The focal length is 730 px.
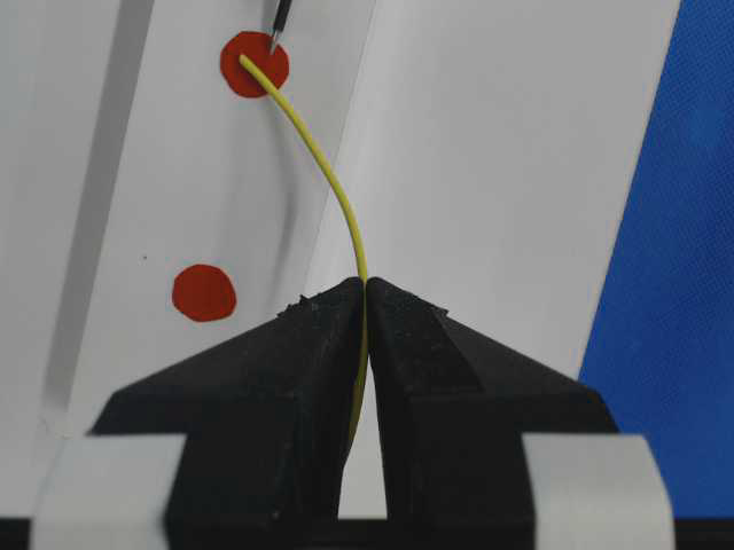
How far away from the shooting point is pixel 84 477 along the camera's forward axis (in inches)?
2.62

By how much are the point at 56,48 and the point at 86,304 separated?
7.2cm

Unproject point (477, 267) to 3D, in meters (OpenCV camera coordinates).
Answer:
(0.038, -0.001, 0.223)

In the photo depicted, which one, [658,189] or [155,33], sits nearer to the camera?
[155,33]

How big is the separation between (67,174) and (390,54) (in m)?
0.098

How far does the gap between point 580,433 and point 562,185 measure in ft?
0.528

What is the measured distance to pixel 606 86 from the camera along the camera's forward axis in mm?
218

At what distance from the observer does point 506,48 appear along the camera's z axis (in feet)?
0.701

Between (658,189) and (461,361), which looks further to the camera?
(658,189)

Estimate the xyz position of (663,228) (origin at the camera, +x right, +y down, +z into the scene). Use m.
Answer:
(0.096, -0.013, 0.227)

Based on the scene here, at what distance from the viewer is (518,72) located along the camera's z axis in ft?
0.704

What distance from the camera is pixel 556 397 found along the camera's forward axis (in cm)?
7.7

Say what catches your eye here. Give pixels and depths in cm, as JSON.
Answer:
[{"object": "solder", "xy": [243, 60], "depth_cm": 18.0}]

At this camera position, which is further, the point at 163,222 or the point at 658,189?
the point at 658,189

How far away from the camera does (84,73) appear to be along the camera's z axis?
0.202 m

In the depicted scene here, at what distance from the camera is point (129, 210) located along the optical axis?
189 mm

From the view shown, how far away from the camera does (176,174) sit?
0.615 ft

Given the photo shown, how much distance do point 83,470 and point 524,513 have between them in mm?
40
